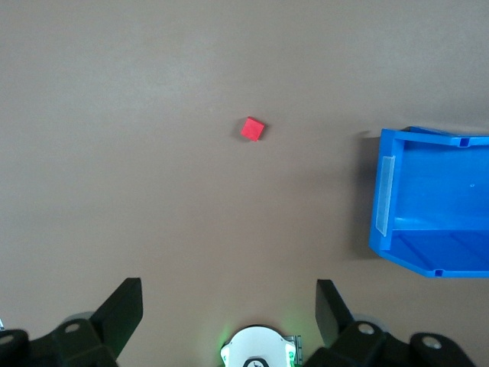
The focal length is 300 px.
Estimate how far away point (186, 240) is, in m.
0.65
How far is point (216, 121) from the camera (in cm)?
57.7
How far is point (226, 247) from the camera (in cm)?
65.2
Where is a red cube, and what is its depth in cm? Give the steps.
Position in the image: (252, 130)
Edge pixels: (244, 125), (261, 133)
Apparent span = √((261 − 244)² + (133 − 125)²) = 19 px
Physical span ≈ 3.5 cm
Distance from the camera = focal length × physical span ÷ apparent span = 300 × 3.5 ÷ 19 = 55.3 cm
